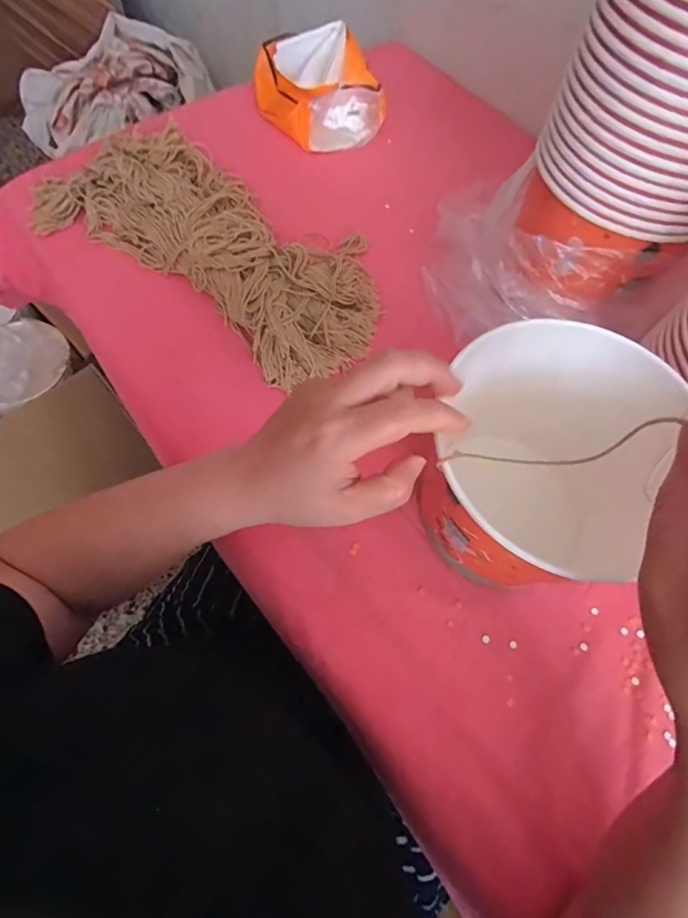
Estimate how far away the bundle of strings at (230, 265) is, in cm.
45.7
